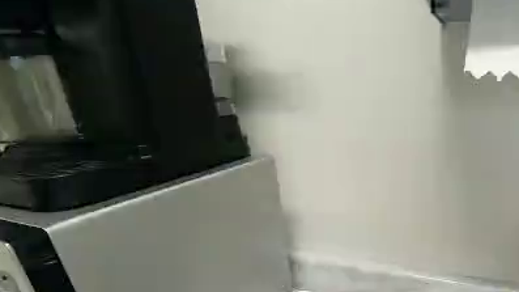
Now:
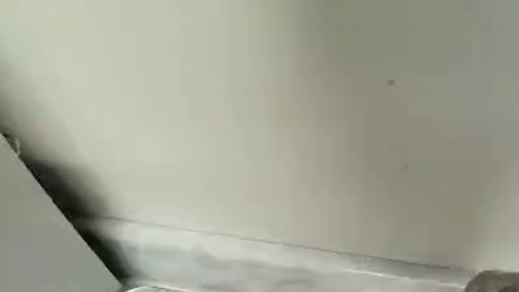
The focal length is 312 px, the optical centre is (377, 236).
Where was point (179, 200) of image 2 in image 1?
[345, 234]
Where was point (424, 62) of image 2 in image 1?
[507, 165]
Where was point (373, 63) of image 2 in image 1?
[481, 165]
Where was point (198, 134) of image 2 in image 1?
[375, 195]
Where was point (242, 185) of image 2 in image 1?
[390, 225]
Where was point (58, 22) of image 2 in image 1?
[320, 138]
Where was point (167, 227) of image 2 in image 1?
[328, 252]
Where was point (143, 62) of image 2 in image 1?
[359, 159]
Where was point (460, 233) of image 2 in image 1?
out of view
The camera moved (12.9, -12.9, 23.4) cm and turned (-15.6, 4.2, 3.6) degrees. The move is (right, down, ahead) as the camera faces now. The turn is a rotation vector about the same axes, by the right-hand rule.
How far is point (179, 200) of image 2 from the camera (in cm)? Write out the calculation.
In image 1: (345, 234)
Lens distortion: small
Corrected for the turn = (345, 234) rotated by (15.6, -4.2, -3.6) degrees = (317, 149)
Shift in x = 317 − 179 = 138 px
Pixels from centre = 317 − 377 = -60 px
Depth = (focal length × move right − pixels from centre × move ahead) ÷ shift = (312 × 12.9 − (-60) × 23.4) ÷ 138 = (4024.8 − (-1404)) ÷ 138 = 5428.8 ÷ 138 = 39.3 cm
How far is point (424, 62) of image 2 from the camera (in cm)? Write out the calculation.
In image 1: (507, 165)
Lens distortion: small
Corrected for the turn = (507, 165) rotated by (15.6, -4.2, -3.6) degrees = (486, 62)
Shift in x = 486 − 424 = 62 px
Pixels from centre = 486 − 377 = 109 px
Depth = (focal length × move right − pixels from centre × move ahead) ÷ shift = (312 × 12.9 − 109 × 23.4) ÷ 62 = (4024.8 − 2550.6) ÷ 62 = 1474.2 ÷ 62 = 23.8 cm
